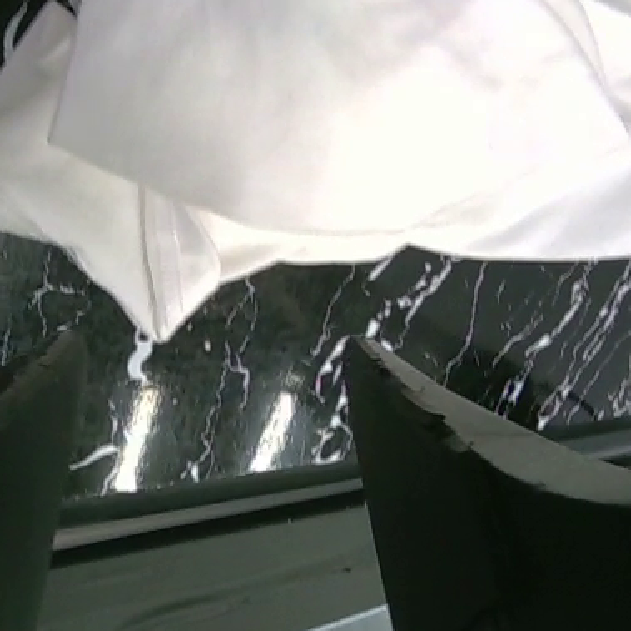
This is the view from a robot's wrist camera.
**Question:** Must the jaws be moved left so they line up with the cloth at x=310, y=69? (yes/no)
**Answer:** No.

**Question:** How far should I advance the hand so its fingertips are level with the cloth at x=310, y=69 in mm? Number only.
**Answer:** 70

